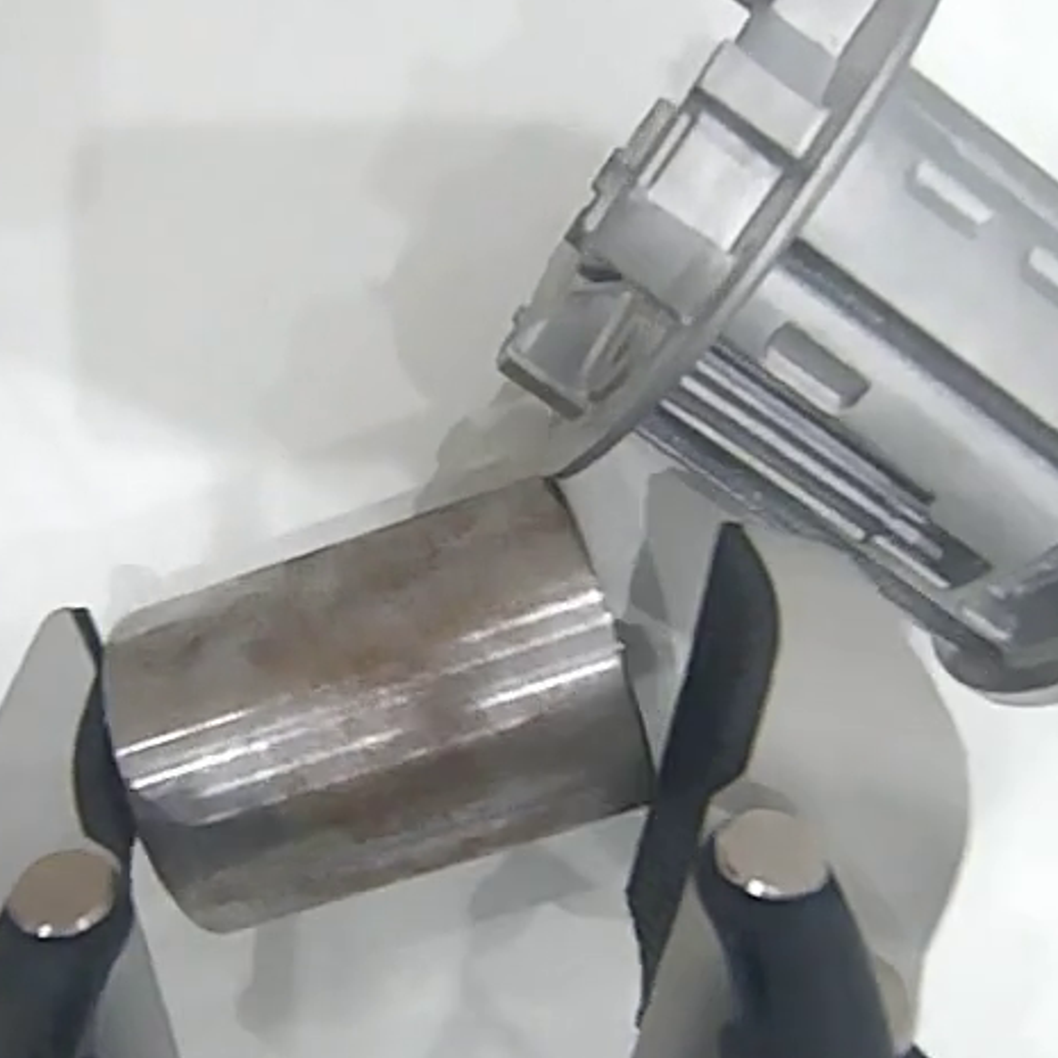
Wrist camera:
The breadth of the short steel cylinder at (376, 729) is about 0.05 m.
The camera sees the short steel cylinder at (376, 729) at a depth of 0.10 m.
